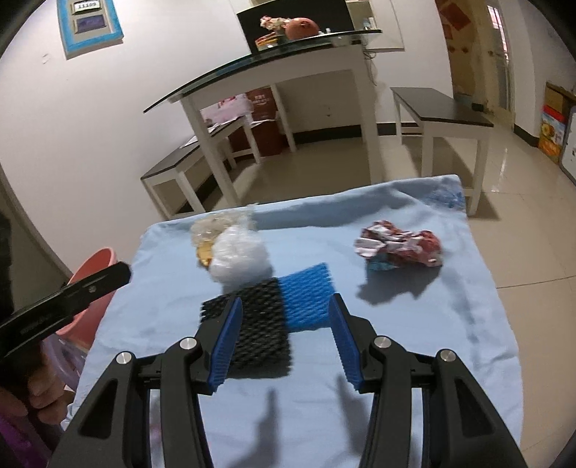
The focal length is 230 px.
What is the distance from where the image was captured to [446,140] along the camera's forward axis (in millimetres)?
1382

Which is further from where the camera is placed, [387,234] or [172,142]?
[172,142]

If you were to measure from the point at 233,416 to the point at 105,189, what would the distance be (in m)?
1.18

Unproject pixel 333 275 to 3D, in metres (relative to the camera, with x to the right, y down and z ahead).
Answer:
(0.046, 0.042, 0.222)

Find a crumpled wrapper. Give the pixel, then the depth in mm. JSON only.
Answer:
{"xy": [399, 249], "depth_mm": 169}

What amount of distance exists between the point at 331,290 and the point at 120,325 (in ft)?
0.97

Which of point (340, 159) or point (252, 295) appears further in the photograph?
point (340, 159)

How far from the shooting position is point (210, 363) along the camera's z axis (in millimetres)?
67

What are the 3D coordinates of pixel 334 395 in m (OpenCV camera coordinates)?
(0.035, 0.120, 0.135)

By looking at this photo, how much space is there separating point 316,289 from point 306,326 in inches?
1.39

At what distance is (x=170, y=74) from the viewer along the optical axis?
3.787 feet

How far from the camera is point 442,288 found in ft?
0.55

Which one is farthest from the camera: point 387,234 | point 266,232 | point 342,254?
point 266,232

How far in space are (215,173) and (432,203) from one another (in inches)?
32.40

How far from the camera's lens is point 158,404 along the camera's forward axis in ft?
0.50

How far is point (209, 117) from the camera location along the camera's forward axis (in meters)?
1.52

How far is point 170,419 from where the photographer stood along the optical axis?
39mm

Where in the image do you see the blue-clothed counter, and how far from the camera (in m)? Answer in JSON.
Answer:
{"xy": [448, 324], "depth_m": 0.142}

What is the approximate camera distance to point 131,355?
0.06 metres
